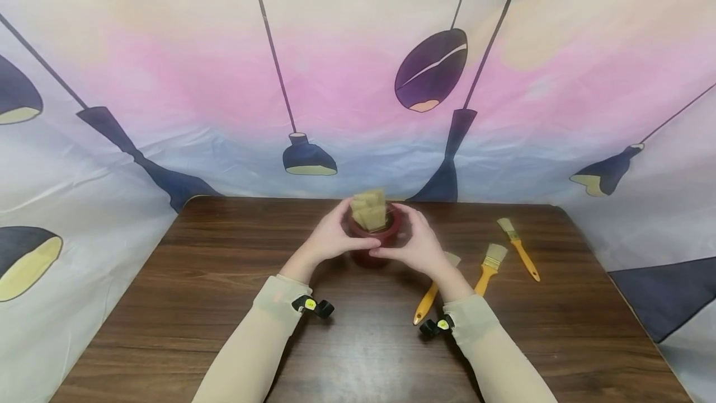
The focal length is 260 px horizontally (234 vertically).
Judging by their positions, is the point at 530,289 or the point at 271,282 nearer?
the point at 271,282

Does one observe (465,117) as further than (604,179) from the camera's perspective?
No

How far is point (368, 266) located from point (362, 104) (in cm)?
36.3

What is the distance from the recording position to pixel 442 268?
0.440 metres

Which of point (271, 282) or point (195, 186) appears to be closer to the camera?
point (271, 282)

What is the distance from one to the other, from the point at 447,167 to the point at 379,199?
0.182 meters

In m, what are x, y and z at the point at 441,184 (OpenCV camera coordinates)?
(0.174, -0.043, 0.613)

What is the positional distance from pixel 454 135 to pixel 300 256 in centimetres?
37.0

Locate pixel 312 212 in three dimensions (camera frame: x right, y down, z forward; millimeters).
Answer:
(-145, 35, 709)

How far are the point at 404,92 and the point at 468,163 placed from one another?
23.4 cm

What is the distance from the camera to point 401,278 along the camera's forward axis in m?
0.559

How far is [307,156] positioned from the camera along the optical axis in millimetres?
544

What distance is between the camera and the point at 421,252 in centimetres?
45.7

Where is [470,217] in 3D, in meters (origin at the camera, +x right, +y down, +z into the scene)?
(0.262, 0.048, 0.662)

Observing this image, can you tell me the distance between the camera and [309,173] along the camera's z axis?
585mm

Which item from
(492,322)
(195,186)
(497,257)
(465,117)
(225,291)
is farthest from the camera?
(195,186)

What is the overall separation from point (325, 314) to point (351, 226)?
0.558ft

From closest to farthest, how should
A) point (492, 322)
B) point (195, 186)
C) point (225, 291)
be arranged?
point (492, 322), point (225, 291), point (195, 186)

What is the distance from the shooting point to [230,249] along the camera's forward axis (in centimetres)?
60.0

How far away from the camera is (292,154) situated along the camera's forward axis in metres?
0.534

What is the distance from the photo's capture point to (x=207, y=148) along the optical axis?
21.20 inches

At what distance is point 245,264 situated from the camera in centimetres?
57.4

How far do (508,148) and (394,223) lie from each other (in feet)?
0.894
